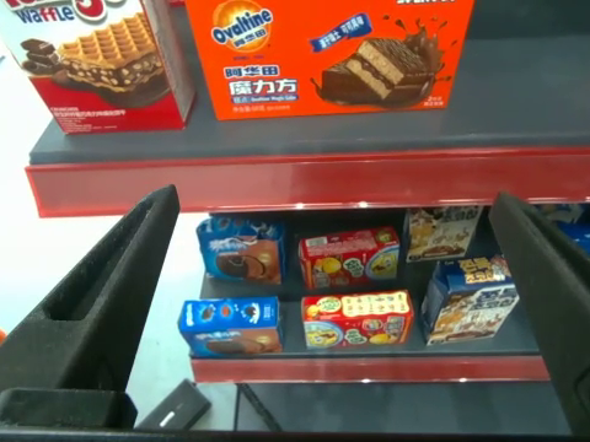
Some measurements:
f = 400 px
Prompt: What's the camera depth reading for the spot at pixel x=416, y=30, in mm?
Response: 240

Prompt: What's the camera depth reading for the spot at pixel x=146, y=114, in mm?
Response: 284

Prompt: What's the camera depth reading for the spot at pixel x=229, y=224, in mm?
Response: 603

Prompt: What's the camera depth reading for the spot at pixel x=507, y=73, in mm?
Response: 316

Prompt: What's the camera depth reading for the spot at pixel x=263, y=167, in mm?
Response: 271

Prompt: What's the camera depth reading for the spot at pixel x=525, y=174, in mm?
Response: 268

